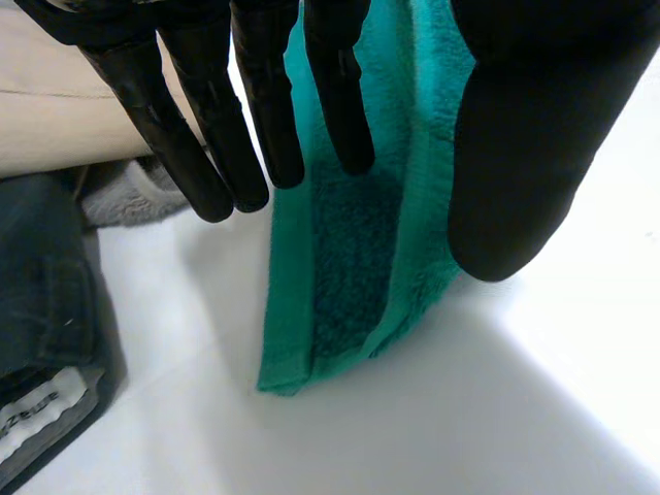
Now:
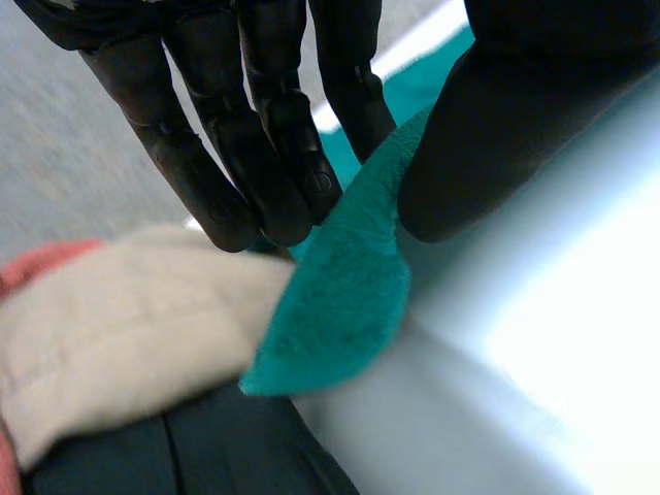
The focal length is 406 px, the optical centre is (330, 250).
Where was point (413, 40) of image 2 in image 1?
out of view
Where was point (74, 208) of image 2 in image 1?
out of view
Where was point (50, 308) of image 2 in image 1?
out of view
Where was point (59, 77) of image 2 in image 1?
out of view
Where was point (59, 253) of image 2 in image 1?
out of view
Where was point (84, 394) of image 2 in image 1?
out of view
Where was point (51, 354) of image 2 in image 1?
out of view
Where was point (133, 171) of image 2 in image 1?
out of view
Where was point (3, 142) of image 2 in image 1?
out of view
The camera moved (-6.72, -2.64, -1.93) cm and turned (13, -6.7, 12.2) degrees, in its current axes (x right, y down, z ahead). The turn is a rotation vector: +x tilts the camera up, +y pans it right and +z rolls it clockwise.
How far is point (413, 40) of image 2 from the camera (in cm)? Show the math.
In image 1: out of view, so can't triangulate
Depth ≈ 63.2 cm
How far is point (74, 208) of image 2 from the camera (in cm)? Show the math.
In image 1: out of view, so can't triangulate
Depth ≈ 54.4 cm
